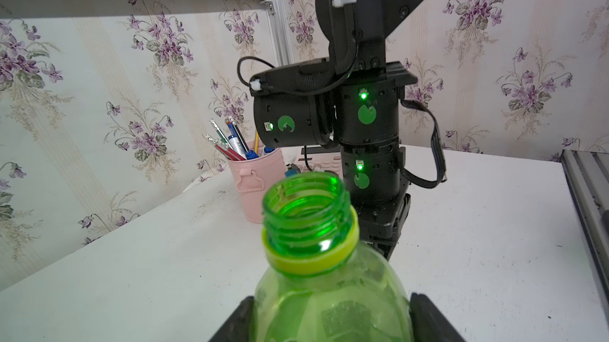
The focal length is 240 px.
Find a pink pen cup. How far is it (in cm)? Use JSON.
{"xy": [257, 173], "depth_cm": 37.7}
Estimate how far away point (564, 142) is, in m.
0.51
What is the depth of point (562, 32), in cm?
44.8
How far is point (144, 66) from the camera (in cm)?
49.6
